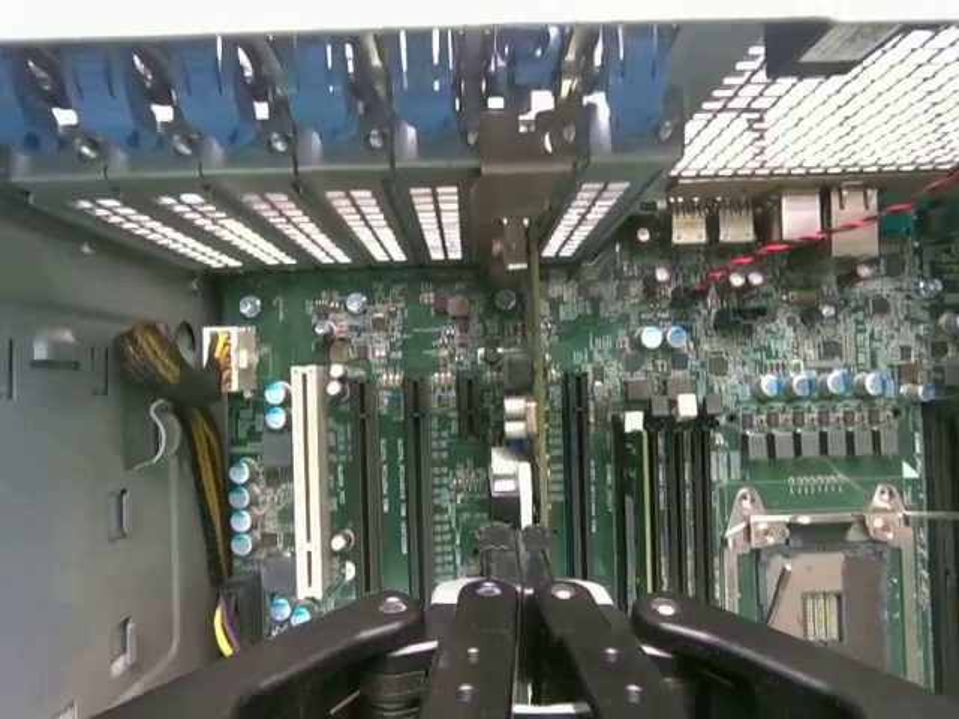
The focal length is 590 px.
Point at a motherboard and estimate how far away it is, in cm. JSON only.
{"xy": [717, 433], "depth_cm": 23.4}
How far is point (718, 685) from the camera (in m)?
0.092
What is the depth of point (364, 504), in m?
0.228
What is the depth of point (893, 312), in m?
0.237
